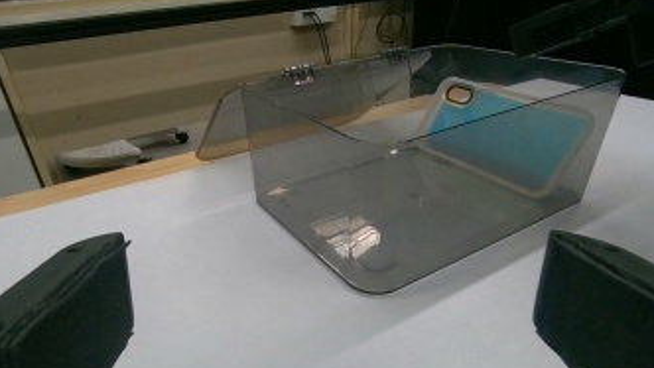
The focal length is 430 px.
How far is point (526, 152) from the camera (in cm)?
26.2
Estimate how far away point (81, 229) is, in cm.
34.6
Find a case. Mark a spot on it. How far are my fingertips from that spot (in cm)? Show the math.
Where the fingertips would meet: pixel (322, 250), depth ≈ 11.4 cm
Case: pixel (391, 189), depth ≈ 21.8 cm
Ahead = object depth - fingertip depth = 21.8 - 11.4 = 10.4 cm
Right of the fingertips ≈ 4.4 cm
Down from the fingertips ≈ -2.4 cm
Straight-line distance = √(ahead² + right² + down²) = √(10.4² + 4.4² + (-2.4)²) = 11.5 cm
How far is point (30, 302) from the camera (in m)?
0.065
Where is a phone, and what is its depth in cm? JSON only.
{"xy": [511, 134], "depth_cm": 24.6}
